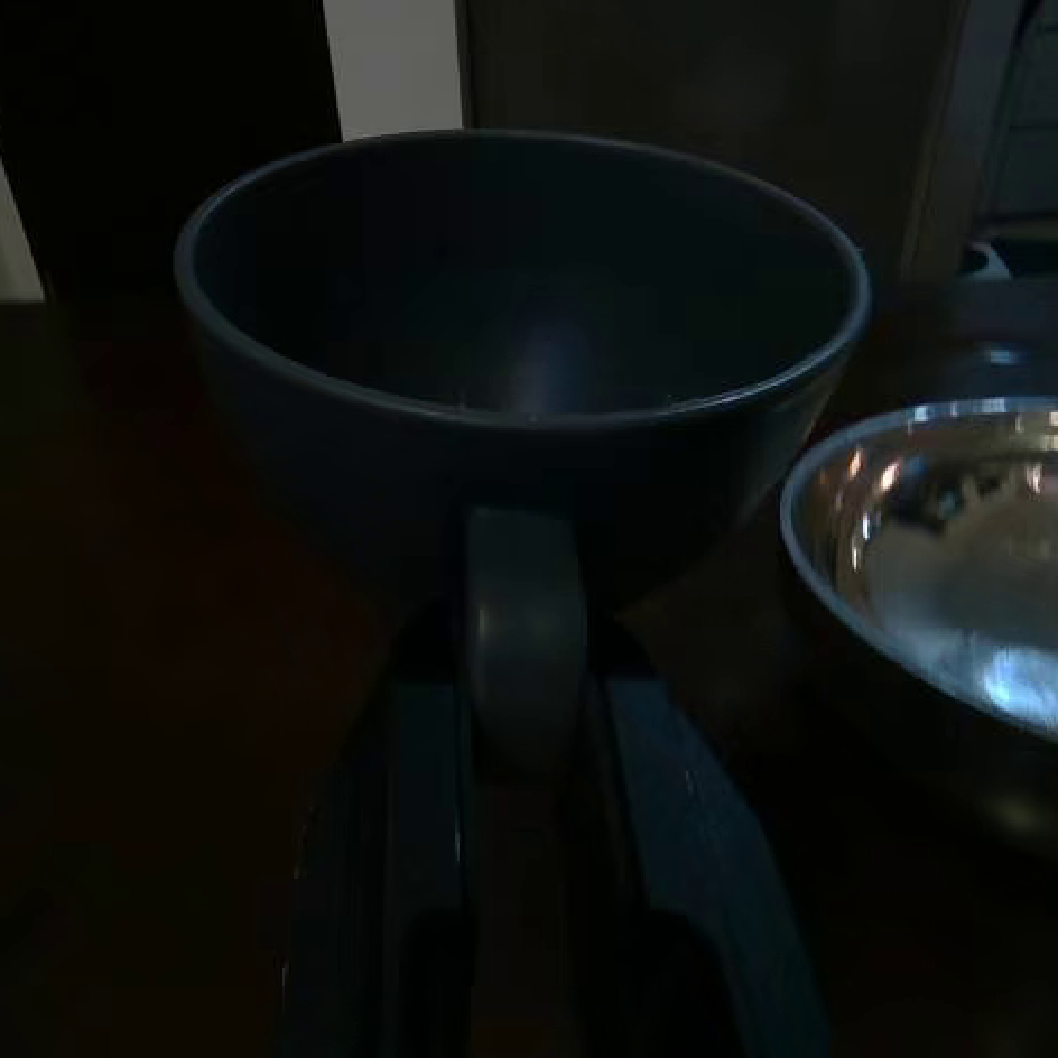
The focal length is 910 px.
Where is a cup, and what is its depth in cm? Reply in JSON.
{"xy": [523, 353], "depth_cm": 19.4}
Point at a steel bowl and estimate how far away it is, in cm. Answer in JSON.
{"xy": [971, 554], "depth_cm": 28.2}
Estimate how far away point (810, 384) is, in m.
0.10
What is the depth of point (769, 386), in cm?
9.9
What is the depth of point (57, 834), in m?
0.28
